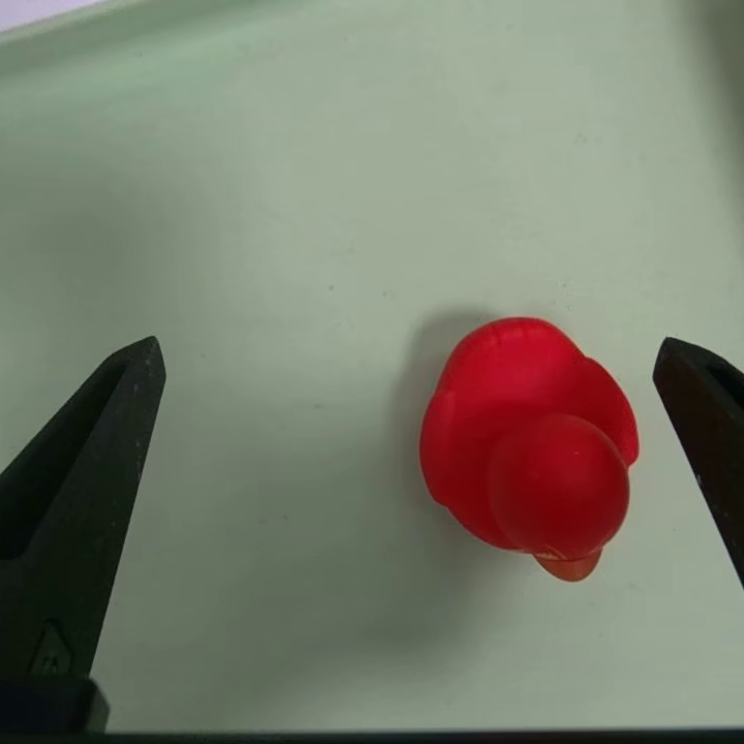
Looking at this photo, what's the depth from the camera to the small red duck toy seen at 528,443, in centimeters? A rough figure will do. Roughly 12 cm.
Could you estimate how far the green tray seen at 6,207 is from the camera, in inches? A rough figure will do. Roughly 7 in.
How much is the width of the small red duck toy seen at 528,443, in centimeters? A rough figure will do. Roughly 4 cm.
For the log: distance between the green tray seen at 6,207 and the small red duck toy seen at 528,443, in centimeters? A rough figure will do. Roughly 14 cm.
